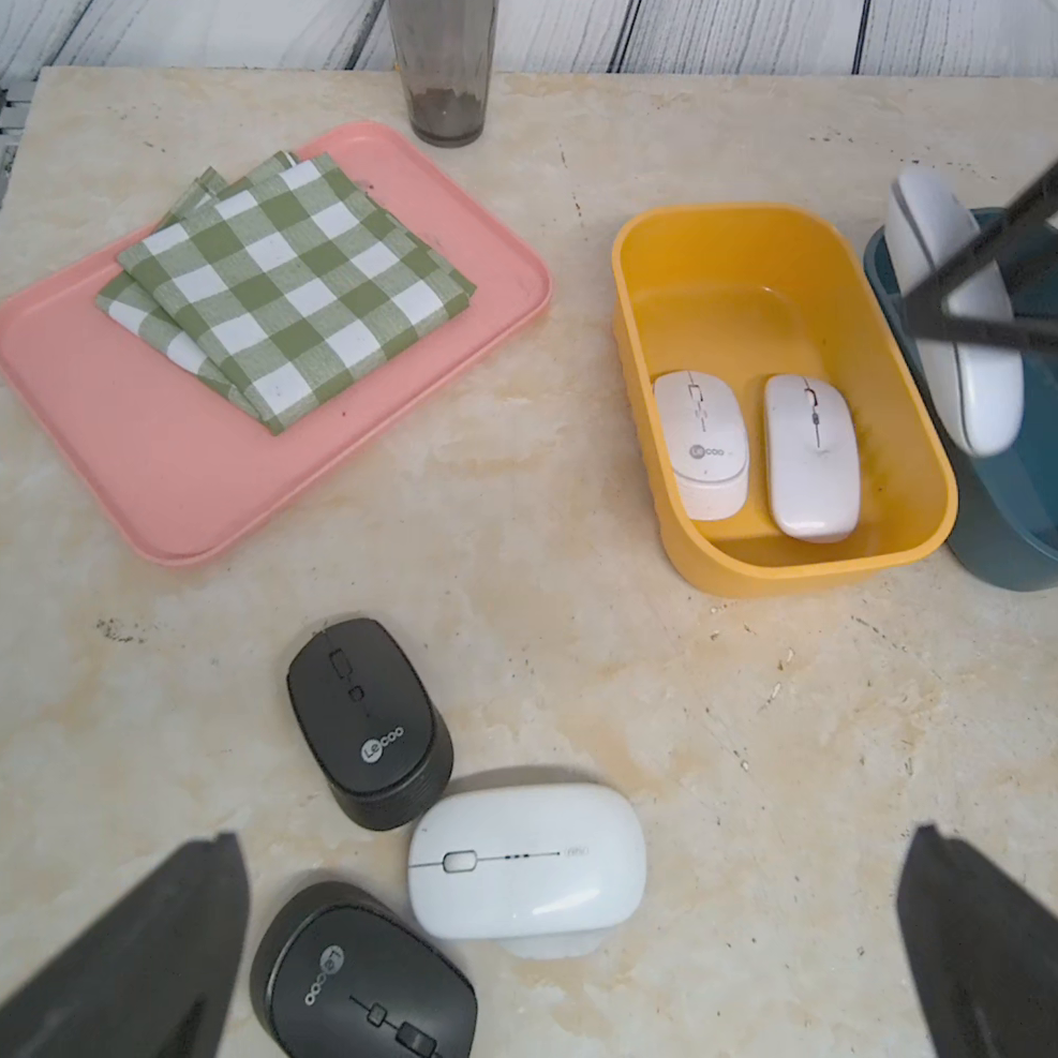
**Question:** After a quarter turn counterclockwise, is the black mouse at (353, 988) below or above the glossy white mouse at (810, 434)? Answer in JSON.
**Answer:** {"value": "below"}

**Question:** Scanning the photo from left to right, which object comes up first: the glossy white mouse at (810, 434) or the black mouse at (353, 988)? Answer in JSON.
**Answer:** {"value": "the black mouse"}

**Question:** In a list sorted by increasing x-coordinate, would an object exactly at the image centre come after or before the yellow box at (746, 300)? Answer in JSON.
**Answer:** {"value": "before"}

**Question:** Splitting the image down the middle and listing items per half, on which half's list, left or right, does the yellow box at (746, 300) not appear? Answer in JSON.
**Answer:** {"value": "left"}

